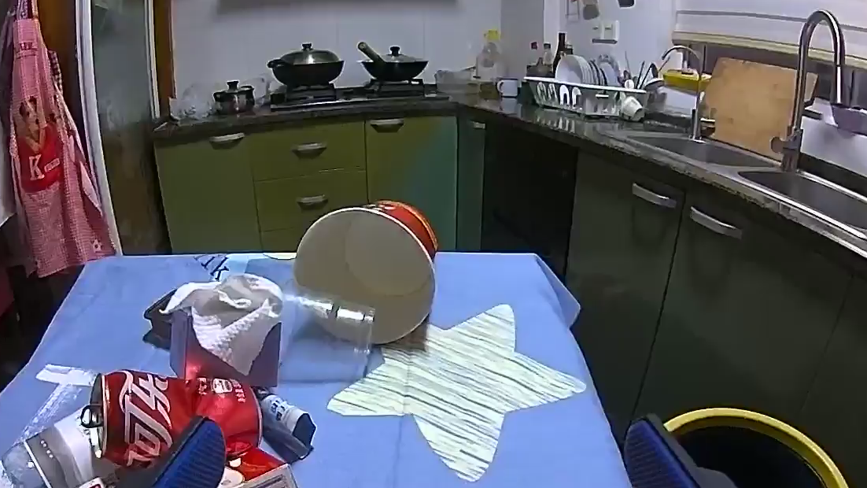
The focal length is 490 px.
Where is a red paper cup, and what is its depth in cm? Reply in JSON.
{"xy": [370, 256], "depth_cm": 43.9}
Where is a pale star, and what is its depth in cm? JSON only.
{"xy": [457, 380], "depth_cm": 41.7}
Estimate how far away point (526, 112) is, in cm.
161.6
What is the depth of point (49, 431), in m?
0.259
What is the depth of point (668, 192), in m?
0.911
